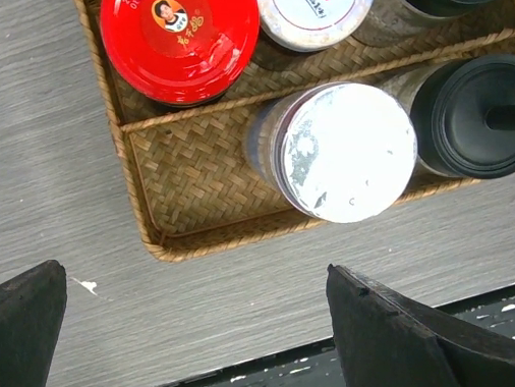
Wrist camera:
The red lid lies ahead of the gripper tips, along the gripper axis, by 9 cm.
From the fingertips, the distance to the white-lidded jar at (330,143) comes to 8 cm.
